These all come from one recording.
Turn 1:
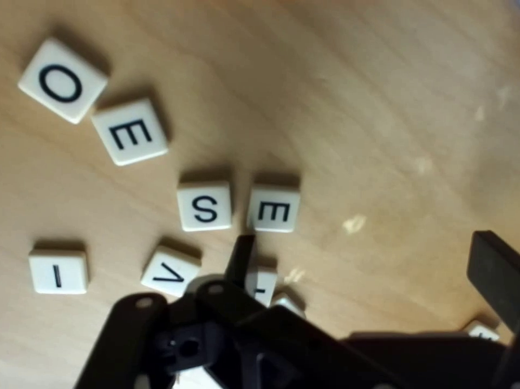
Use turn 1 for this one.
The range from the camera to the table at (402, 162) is 146 mm.
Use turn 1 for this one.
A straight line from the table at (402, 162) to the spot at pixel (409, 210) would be 23 mm long.
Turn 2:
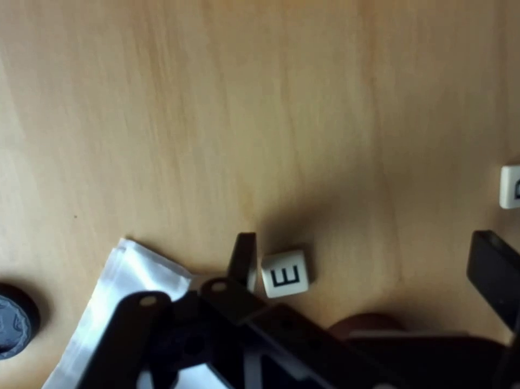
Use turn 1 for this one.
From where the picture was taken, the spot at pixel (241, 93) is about 130 mm away.
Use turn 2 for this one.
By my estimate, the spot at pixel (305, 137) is 154 mm from the camera.
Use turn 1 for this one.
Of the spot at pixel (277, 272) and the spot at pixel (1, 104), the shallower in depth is the spot at pixel (1, 104).
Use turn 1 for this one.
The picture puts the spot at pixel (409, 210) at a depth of 157 mm.
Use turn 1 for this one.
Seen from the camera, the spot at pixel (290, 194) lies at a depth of 148 mm.
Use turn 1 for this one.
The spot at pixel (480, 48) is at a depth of 128 mm.
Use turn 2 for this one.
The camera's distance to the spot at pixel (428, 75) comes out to 148 mm.
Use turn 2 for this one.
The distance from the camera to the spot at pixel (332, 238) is 166 mm.
